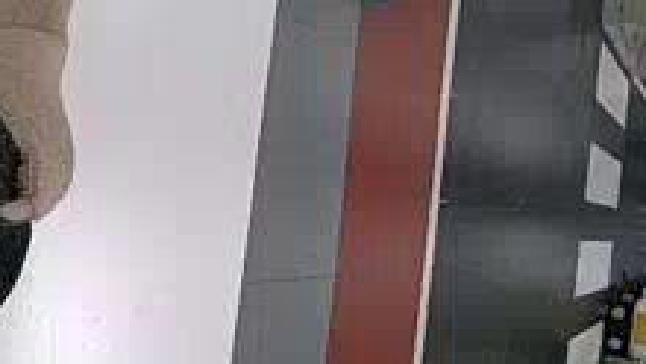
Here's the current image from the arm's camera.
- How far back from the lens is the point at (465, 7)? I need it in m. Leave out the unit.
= 3.25
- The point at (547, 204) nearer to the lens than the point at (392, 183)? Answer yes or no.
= No.
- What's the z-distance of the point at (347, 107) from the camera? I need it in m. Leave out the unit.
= 2.32
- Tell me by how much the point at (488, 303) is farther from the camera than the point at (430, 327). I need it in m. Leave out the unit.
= 0.81
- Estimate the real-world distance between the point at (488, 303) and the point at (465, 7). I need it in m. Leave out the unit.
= 1.80
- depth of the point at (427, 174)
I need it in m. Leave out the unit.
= 3.00
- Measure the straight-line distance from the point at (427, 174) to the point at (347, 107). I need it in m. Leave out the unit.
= 0.81
